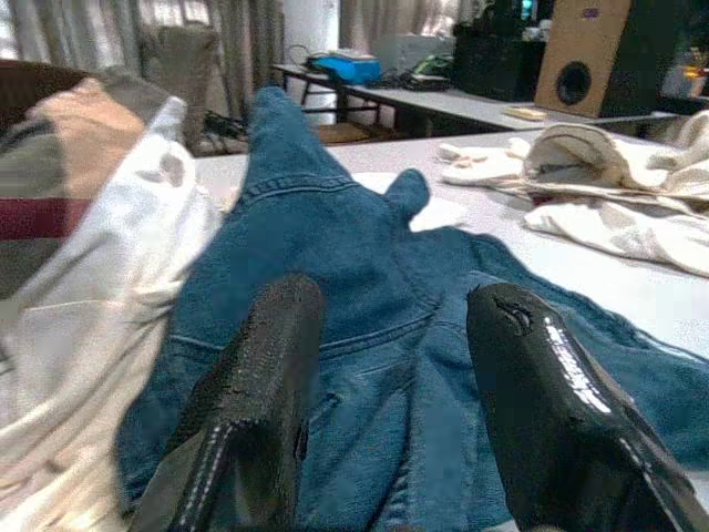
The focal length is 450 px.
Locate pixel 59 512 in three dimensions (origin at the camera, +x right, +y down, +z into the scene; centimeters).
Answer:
(-12.2, 10.0, 18.6)

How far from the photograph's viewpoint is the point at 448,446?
0.208m

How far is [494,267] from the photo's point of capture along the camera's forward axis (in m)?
0.406

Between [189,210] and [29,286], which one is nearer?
[29,286]

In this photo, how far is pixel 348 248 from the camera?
0.305m

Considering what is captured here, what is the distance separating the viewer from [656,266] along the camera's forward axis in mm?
453

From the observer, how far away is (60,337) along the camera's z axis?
0.209 metres

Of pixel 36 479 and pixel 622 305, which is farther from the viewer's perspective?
pixel 622 305

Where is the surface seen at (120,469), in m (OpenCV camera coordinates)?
(-0.107, 0.090, 0.203)

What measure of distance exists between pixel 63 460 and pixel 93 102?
0.181m

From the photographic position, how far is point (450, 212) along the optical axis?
536 millimetres

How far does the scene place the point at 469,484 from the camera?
8.02 inches

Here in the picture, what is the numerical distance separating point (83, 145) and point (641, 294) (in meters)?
0.437

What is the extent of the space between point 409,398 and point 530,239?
0.339m

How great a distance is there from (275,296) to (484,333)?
0.137 feet

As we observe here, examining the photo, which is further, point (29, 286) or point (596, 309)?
point (596, 309)

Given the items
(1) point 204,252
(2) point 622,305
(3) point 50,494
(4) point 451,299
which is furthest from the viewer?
(2) point 622,305

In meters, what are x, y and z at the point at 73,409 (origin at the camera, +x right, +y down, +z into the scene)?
(-0.129, 0.064, 0.205)

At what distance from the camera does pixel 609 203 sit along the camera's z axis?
1.719ft

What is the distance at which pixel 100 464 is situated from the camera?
0.666 feet

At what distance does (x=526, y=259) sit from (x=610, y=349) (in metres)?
0.165

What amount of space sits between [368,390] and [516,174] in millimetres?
521

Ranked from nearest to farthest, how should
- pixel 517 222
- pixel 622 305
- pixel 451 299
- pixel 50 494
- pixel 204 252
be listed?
pixel 50 494 < pixel 204 252 < pixel 451 299 < pixel 622 305 < pixel 517 222
